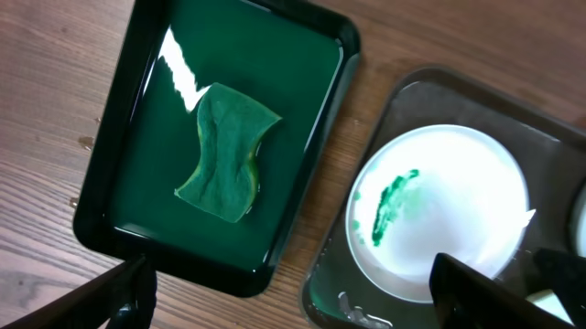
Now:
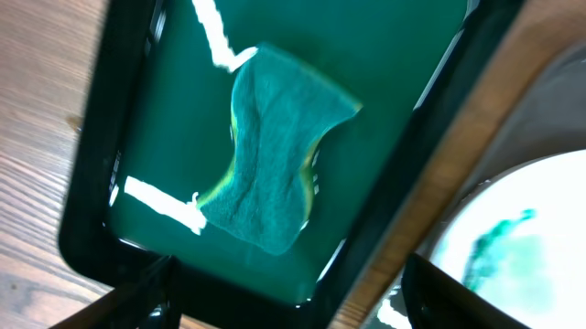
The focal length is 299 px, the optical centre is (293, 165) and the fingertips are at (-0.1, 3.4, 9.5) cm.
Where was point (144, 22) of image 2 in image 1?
[138, 75]
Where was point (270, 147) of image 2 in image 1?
[224, 146]
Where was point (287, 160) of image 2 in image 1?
[234, 153]
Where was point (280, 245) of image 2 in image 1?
[235, 214]
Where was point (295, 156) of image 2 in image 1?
[240, 151]
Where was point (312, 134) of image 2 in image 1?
[251, 136]
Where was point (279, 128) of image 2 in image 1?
[229, 133]
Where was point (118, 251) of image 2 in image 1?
[114, 236]
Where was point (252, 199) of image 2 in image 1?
[214, 183]
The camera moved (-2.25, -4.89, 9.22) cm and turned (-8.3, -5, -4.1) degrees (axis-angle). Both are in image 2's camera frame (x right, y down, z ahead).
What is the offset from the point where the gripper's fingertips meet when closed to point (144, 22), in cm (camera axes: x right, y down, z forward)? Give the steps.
Match in image 1: (138, 75)
Lens distortion: small
Corrected for the turn = (138, 75) rotated by (8.3, 5, 4.1) degrees = (170, 20)
Parallax in x = 170 - 144 = 26 px
Pixels from centre = 170 - 293 = -123 px
Depth = (focal length * move right - pixels from centre * move ahead) / parallax = (299 * (-2.25) - (-123) * 9.22) / 26 = (-672.75 - (-1134.06)) / 26 = 461.31 / 26 = 17.7 cm
Right of the camera: about -9.0 cm
Down from the camera: about -8.6 cm
Offset = (right, down, depth) - fingertips = (-9.0, -8.6, 17.7) - (-0.1, 3.4, 9.5) = (-8.9, -12.0, 8.2) cm
If I closed now, would that point be between the fingertips? no
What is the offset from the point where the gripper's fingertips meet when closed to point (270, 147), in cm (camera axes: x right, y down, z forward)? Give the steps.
Match in image 1: (224, 146)
Lens distortion: small
Corrected for the turn = (224, 146) rotated by (8.3, 5, 4.1) degrees = (253, 98)
Parallax in y = 98 - 147 = -49 px
Pixels from centre = 98 - 165 = -67 px
Depth = (focal length * move down - pixels from centre * move ahead) / parallax = (299 * (-4.89) - (-67) * 9.22) / (-49) = (-1462.11 - (-617.74)) / (-49) = -844.37 / (-49) = 17.2 cm
Right of the camera = (x - centre x) * depth / focal length = (270 - 293) * 17.2 / 299 = -1.3 cm
Down from the camera = (y - centre y) * depth / focal length = (147 - 165) * 17.2 / 299 = -1.0 cm
Offset = (right, down, depth) - fingertips = (-1.3, -1.0, 17.2) - (-0.1, 3.4, 9.5) = (-1.2, -4.4, 7.7) cm
If I closed now, would that point be between the fingertips? no
